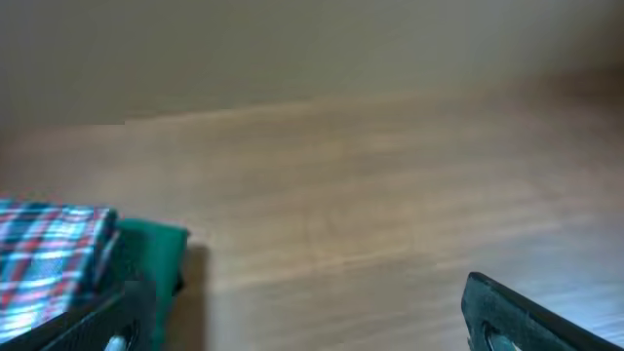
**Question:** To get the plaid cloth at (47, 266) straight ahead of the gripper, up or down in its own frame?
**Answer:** Down.

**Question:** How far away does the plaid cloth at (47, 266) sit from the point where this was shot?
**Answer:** 9.6in.

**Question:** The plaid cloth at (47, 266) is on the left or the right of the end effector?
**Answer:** Left.

